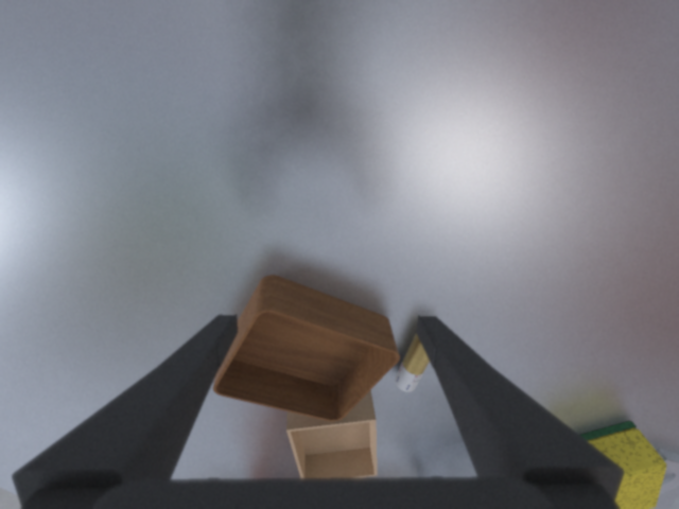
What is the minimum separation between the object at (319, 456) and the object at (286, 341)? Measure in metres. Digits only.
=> 0.01
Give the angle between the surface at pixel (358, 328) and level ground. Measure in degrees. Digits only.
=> 90
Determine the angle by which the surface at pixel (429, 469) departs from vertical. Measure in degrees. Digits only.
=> 9
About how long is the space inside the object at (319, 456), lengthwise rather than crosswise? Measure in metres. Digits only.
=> 0.08
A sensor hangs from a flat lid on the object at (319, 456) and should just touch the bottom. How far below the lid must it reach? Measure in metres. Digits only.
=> 0.02
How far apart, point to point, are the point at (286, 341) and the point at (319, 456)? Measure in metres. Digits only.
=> 0.14
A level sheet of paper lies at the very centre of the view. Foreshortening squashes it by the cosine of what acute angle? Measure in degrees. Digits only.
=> 35
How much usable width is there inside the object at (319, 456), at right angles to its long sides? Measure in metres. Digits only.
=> 0.05
